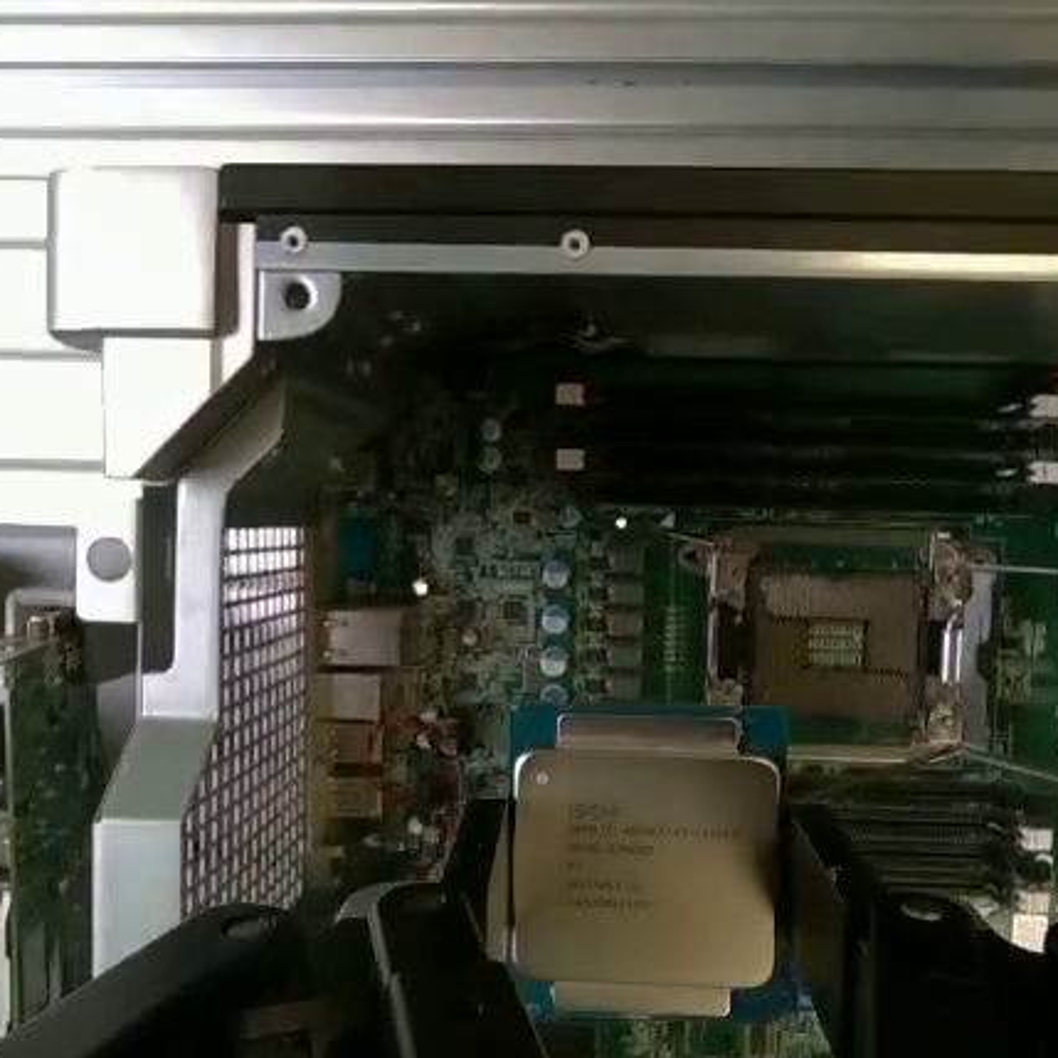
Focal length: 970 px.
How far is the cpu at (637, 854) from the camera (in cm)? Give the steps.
Physical span ≈ 4.2 cm
Edge pixels: (635, 712), (640, 1010)
Span in pixels = √((640 - 635)² + (1010 - 712)²) = 298 px
Depth = focal length · physical span / span in pixels = 970 · 4.2 / 298 = 13.7 cm
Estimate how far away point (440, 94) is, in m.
0.34
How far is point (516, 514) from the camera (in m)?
0.32
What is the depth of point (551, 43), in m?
0.34
